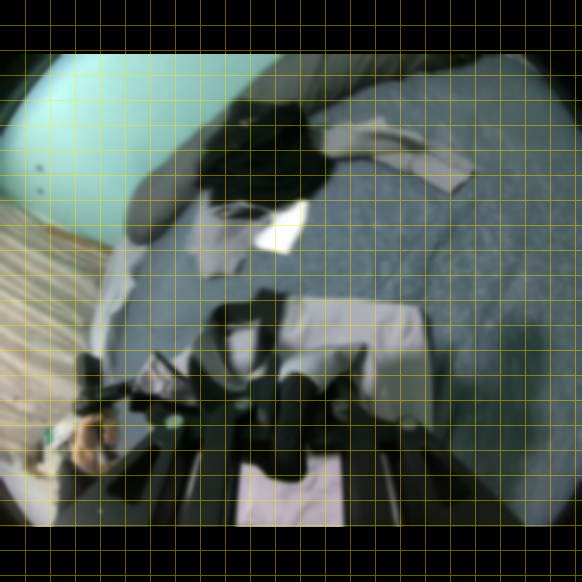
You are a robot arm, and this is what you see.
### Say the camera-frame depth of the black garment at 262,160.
322 mm

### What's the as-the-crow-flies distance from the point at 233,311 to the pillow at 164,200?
699 mm

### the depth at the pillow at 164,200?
717 mm

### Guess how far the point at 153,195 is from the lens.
725 mm

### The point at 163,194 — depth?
707 mm

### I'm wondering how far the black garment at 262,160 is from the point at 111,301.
1159 mm

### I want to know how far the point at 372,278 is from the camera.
238 mm

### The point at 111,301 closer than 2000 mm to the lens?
yes

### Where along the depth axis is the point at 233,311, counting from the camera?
347 mm

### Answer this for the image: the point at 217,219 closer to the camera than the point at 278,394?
no

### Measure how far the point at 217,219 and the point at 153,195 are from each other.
613 mm

